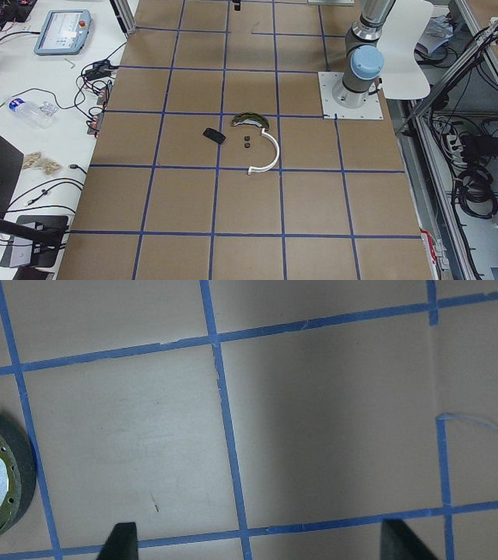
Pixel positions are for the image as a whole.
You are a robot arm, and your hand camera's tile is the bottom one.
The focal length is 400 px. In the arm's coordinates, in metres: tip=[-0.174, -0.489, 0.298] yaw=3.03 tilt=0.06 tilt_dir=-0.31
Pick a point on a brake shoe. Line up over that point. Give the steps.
Brake shoe: pixel (8, 480)
Where the gripper would land: (254, 408)
Offset right in the picture ≈ -0.296 m
Offset up in the picture ≈ -0.081 m
Picture right, in the arm's axes = (cos(yaw), sin(yaw)) = (cos(3.03), sin(3.03)) = (-0.994, 0.111)
Picture up, in the arm's axes = (-sin(yaw), cos(yaw)) = (-0.111, -0.994)
Move = offset right * picture right + offset up * picture up = -0.296 * (-0.994, 0.111) + (-0.081) * (-0.111, -0.994) = (0.303, 0.048) m
Goal = tip + move = (-0.174, -0.489) + (0.303, 0.048) = (0.129, -0.441) m
Length of the move = sqrt(0.303^2 + 0.048^2) = 0.307 m
Lined up before the move (within 0.02 m)? 0.307 >= 0.02, so no
